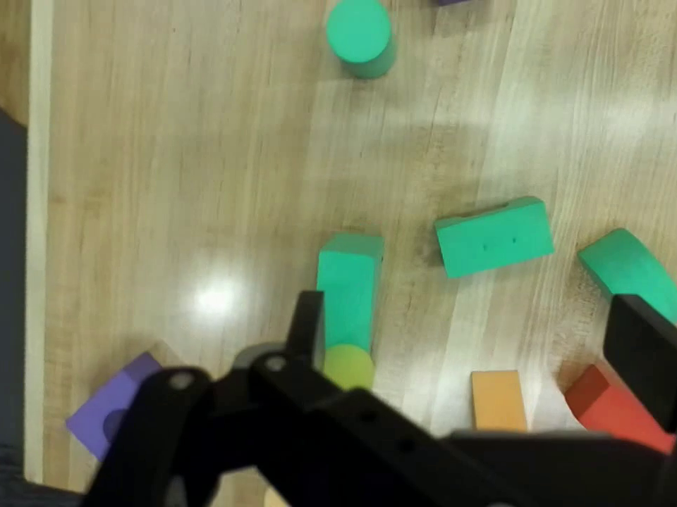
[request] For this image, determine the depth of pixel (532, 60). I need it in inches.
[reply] 14 inches
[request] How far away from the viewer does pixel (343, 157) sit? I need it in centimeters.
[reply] 40 centimeters
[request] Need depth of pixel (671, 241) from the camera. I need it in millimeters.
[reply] 366 millimeters
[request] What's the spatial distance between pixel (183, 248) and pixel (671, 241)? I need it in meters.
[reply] 0.38 meters
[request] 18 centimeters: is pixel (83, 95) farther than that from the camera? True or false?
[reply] true
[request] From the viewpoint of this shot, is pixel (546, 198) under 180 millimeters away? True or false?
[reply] false
